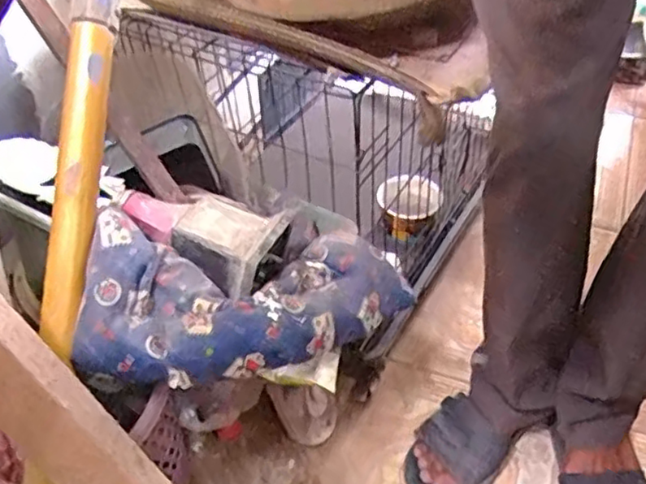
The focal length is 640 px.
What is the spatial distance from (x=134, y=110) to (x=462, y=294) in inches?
23.98

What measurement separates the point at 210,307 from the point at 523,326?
353 mm

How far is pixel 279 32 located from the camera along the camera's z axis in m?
0.618

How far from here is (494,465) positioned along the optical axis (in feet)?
2.677

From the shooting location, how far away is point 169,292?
1.804ft

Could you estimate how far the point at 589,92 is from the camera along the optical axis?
56.3 centimetres

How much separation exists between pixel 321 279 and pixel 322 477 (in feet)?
1.209

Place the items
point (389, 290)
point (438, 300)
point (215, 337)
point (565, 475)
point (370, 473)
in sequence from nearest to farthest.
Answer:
point (215, 337)
point (389, 290)
point (565, 475)
point (370, 473)
point (438, 300)

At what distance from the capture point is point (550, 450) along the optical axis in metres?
0.871

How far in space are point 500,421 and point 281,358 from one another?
0.412 m

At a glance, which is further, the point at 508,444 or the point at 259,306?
the point at 508,444

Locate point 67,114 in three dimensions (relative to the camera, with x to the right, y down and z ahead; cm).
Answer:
(-21.8, -10.9, 54.2)

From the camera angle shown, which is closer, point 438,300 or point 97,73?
point 97,73

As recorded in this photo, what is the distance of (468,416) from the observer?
0.831 meters

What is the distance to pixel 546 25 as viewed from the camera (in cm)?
51.6

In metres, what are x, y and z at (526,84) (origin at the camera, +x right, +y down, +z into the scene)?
(0.172, -0.133, 0.536)

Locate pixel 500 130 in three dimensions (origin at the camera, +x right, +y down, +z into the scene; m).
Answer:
(0.157, -0.099, 0.562)

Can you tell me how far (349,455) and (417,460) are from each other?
0.099 meters

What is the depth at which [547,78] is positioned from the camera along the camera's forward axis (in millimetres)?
530

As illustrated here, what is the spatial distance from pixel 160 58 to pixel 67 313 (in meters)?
0.356

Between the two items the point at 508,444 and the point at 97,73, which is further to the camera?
the point at 508,444

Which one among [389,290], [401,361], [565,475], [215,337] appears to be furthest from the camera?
[401,361]

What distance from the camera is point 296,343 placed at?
541mm
